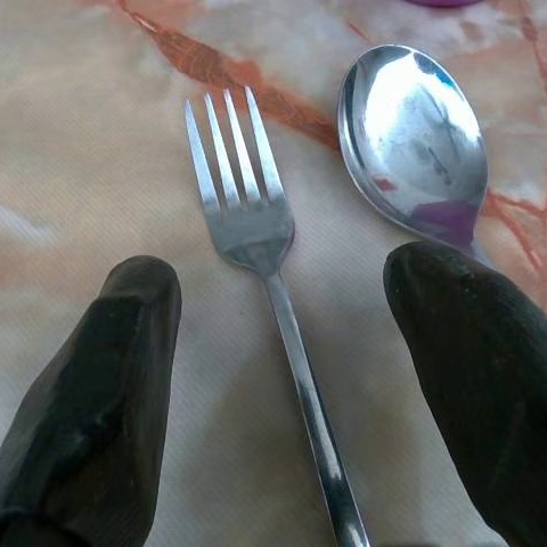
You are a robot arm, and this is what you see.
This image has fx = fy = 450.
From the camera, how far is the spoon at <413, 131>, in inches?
The camera is 5.0 inches from the spoon at <413, 131>.
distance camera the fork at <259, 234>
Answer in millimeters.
125 millimeters from the camera.
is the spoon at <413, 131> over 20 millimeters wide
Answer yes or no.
yes
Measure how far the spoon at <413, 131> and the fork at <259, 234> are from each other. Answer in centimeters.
Just about 5.2 centimeters.
